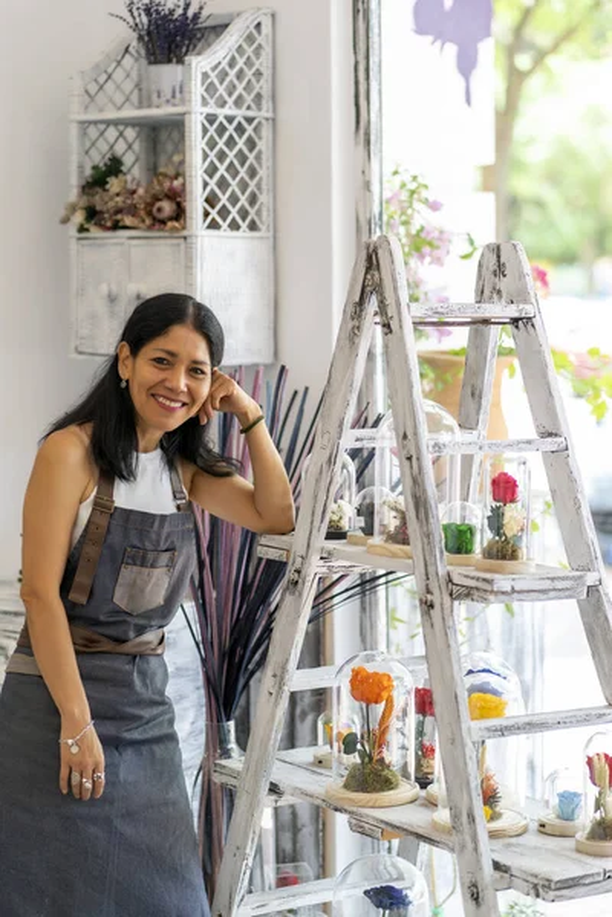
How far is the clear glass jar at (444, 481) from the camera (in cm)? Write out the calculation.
Edges: (390, 412), (386, 555)
Actual span: about 25.0 cm
Span in pixels = sqrt((390 - 386)^2 + (555 - 412)^2) = 143 px
Focal length: about 2080 px
Depth = focal length * actual span / span in pixels = 2080 * 25.0 / 143 = 363.6 cm
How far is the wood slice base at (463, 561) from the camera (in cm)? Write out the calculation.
Edges: (445, 559), (477, 560)
Actual span: about 4.9 cm
Span in pixels = sqrt((477 - 445)^2 + (560 - 559)^2) = 32 px
Depth = focal length * actual span / span in pixels = 2080 * 4.9 / 32 = 318.5 cm
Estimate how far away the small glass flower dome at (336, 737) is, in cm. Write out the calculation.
Edges: (330, 713), (330, 768)
Actual span: about 10.3 cm
Span in pixels = 768 - 713 = 55 px
Depth = focal length * actual span / span in pixels = 2080 * 10.3 / 55 = 389.5 cm
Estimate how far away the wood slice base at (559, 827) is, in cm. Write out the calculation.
Edges: (537, 821), (578, 832)
Actual span: about 6.7 cm
Span in pixels = sqrt((578 - 537)^2 + (832 - 821)^2) = 42 px
Depth = focal length * actual span / span in pixels = 2080 * 6.7 / 42 = 331.8 cm
